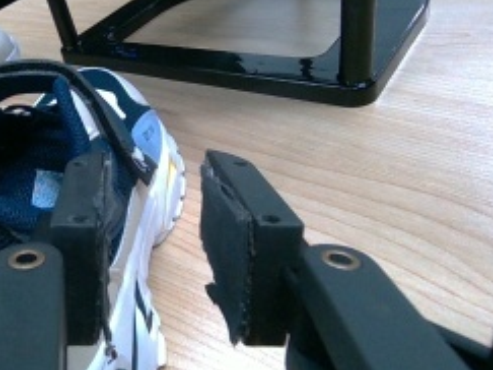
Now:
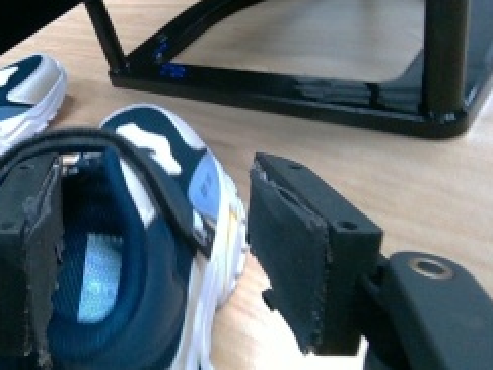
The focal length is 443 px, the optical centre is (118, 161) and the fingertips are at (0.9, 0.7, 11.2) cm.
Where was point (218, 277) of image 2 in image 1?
[156, 214]
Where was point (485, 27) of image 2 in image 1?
[393, 16]
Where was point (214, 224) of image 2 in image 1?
[154, 164]
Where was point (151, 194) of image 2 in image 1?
[97, 118]
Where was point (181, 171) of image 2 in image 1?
[126, 117]
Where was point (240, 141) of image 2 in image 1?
[183, 109]
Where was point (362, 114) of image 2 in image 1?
[289, 84]
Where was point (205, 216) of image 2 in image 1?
[147, 156]
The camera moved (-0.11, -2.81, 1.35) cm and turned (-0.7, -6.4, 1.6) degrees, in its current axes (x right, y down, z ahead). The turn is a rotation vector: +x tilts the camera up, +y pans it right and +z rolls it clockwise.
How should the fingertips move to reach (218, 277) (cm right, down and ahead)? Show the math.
In image 1: (156, 214)
Lens distortion: small
With the camera's turn undone = (156, 214) rotated by (0.7, 6.4, -1.6) degrees = (208, 208)
Parallax in y = 208 - 277 = -69 px
Pixels from centre = 208 - 161 = 47 px
Depth = (focal length × move down - pixels from centre × move ahead) / parallax = (443 × (-2.81) - 47 × 1.35) / (-69) = (-1244.83 - 63.45) / (-69) = -1308.28 / (-69) = 19.0 cm
Right of the camera = (x - centre x) × depth / focal length = (218 - 118) × 19.0 / 443 = 4.3 cm
Down from the camera = (y - centre y) × depth / focal length = (277 - 161) × 19.0 / 443 = 5.0 cm
From the fingertips = (right, down, depth) - fingertips = (4.3, 5.0, 19.0) - (0.9, 0.7, 11.2) = (3.4, 4.3, 7.8) cm
Is that point where the fingertips would close? no
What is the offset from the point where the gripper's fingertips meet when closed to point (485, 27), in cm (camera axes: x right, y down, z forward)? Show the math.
In image 1: (393, 16)
Lens distortion: small
With the camera's turn undone = (393, 16) rotated by (0.7, 6.4, -1.6) degrees = (464, -11)
Parallax in y = -11 - 27 = -38 px
Pixels from centre = -11 - 161 = -172 px
Depth = (focal length × move down - pixels from centre × move ahead) / parallax = (443 × (-2.81) - (-172) × 1.35) / (-38) = (-1244.83 - (-232.2)) / (-38) = -1012.63 / (-38) = 26.6 cm
Right of the camera ≈ 22.3 cm
Down from the camera ≈ -8.2 cm
From the fingertips = (right, down, depth) - fingertips = (22.3, -8.2, 26.6) - (0.9, 0.7, 11.2) = (21.4, -8.9, 15.4) cm
Is that point where the fingertips would close? no
